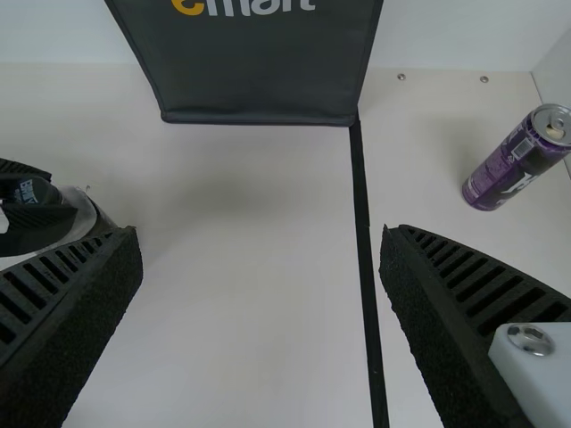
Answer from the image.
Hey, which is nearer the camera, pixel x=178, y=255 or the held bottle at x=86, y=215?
held bottle at x=86, y=215
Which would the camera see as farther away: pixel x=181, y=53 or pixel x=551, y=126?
pixel x=181, y=53
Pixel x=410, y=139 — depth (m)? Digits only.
0.534
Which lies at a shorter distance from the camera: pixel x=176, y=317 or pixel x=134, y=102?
pixel x=176, y=317
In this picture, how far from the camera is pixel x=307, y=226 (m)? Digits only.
0.469
